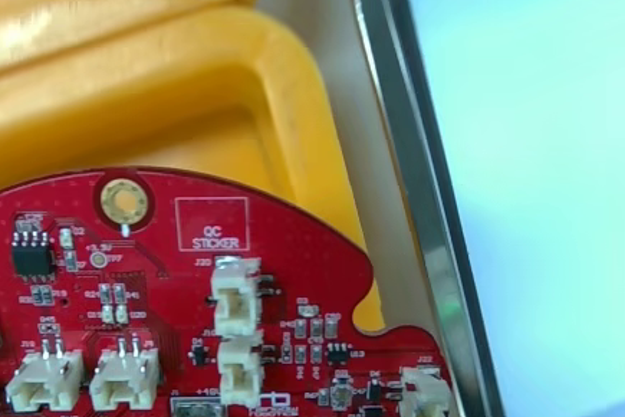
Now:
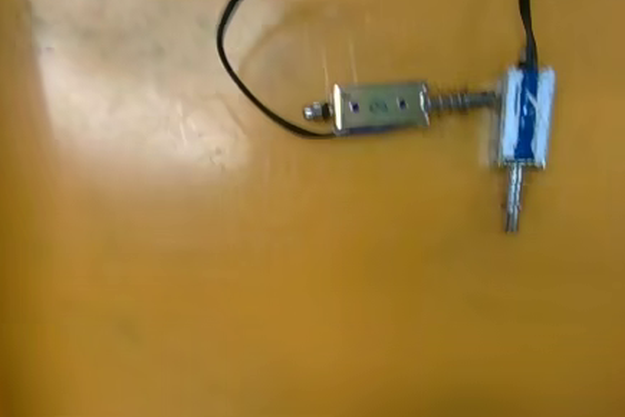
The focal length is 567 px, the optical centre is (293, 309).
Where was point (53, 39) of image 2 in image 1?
out of view
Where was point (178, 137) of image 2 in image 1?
out of view
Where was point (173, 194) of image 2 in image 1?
out of view
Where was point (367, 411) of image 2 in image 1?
out of view
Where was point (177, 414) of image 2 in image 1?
out of view
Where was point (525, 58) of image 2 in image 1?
out of view
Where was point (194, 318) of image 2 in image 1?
out of view
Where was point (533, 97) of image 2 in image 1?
out of view
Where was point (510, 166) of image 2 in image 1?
out of view
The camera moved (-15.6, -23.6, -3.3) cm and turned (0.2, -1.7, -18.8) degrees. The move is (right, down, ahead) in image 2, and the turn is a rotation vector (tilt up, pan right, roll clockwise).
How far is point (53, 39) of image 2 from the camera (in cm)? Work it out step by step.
Match in image 1: out of view, so can't triangulate
Depth ≈ 19.1 cm
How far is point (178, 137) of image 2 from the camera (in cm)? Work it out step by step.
Match in image 1: out of view, so can't triangulate
Depth ≈ 19.8 cm
